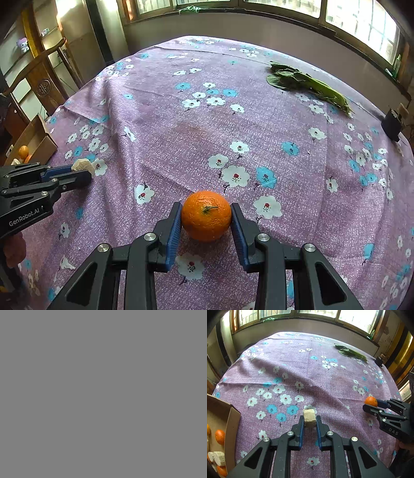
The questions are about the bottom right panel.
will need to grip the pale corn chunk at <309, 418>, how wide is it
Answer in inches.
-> 0.7 inches
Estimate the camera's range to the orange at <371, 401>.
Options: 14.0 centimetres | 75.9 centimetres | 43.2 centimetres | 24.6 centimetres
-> 14.0 centimetres
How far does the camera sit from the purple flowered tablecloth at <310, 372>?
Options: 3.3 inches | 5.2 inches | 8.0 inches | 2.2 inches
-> 8.0 inches
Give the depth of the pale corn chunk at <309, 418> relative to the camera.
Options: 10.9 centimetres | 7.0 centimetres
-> 10.9 centimetres
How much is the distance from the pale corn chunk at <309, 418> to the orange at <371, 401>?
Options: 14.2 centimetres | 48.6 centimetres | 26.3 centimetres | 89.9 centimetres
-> 14.2 centimetres
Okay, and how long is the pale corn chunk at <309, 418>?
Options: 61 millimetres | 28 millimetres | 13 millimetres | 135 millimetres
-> 28 millimetres
